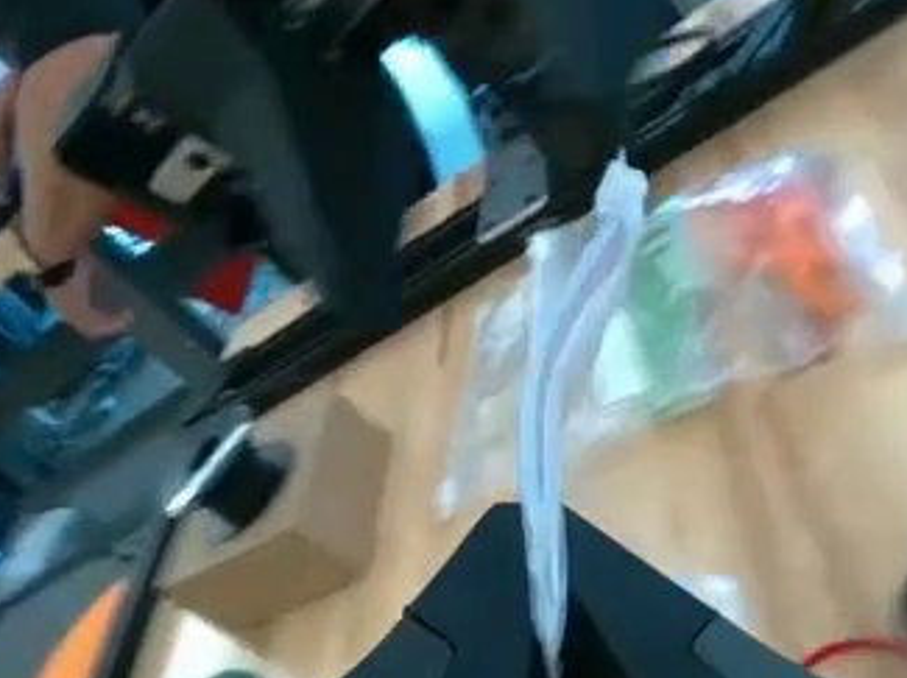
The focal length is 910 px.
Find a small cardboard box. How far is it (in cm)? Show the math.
Pixel: (244, 578)
Opposite edges: (214, 622), (370, 421)
Size in the image = √((370 − 214)² + (622 − 421)²) = 254 px
Actual size ≈ 14.1 cm
Distance from the camera = focal length × actual size ÷ size in the image = 910 × 14.1 ÷ 254 = 50.5 cm
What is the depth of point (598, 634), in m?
0.073
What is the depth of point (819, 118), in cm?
47.3
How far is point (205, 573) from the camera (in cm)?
47.7
